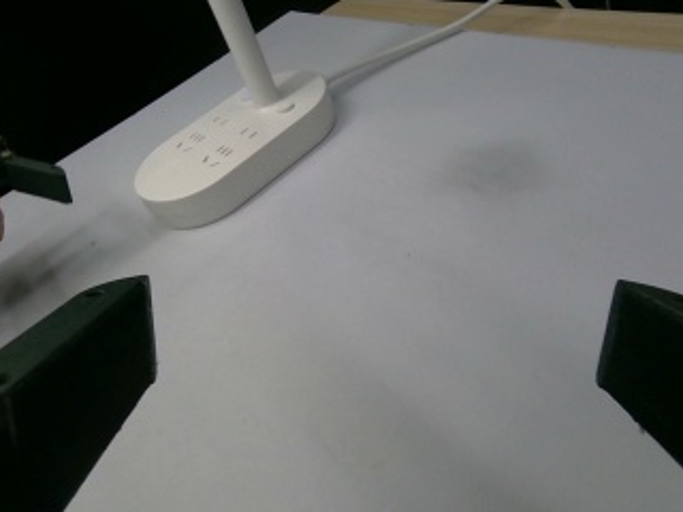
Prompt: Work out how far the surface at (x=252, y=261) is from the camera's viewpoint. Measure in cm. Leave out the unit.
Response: 30.7

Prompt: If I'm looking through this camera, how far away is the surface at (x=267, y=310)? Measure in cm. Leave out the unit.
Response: 27.4

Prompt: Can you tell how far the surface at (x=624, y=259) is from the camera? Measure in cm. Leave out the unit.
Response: 23.1

